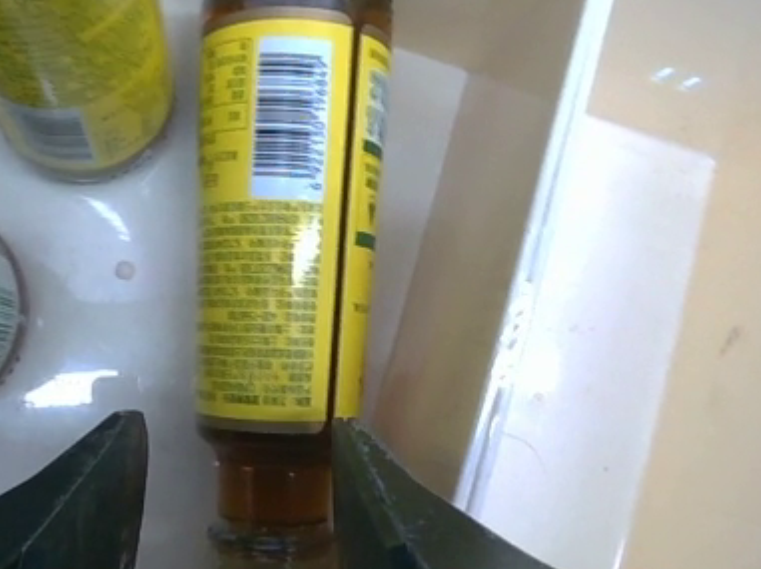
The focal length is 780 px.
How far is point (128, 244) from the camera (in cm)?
19.6
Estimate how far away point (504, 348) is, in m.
0.135
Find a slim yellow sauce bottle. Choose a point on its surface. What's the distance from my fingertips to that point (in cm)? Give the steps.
Where the fingertips would meet: pixel (237, 430), depth ≈ 14.8 cm
Slim yellow sauce bottle: pixel (296, 56), depth ≈ 15.6 cm
Ahead = object depth - fingertip depth = 15.6 - 14.8 = 0.8 cm
Right of the fingertips ≈ 1.1 cm
Down from the fingertips ≈ -7.4 cm
Distance = √(ahead² + right² + down²) = √(0.8² + 1.1² + (-7.4)²) = 7.5 cm
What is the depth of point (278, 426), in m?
0.162
